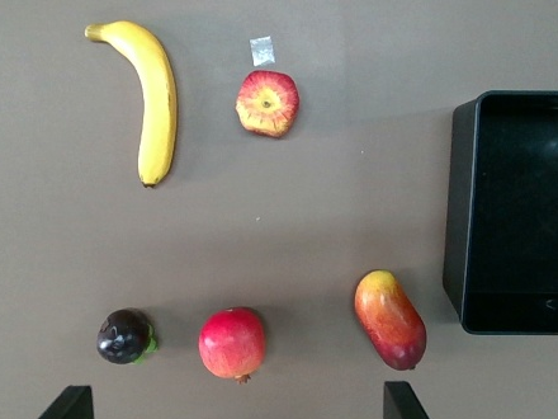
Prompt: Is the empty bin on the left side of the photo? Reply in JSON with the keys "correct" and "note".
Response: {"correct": false, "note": "The empty bin is on the right side of the photo."}

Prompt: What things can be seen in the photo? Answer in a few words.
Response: Banana, apple, mango, pomegranate, dark purple fruit, black bin, silver tape.

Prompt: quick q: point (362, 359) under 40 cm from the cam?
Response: no

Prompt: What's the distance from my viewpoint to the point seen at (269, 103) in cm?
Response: 51.1 cm

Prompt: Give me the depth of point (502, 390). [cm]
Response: 61.4 cm

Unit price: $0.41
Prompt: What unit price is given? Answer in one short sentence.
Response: The unit price is $0.41.

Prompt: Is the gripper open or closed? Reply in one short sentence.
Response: The gripper is open.

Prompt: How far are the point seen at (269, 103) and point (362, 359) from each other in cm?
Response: 33.2 cm

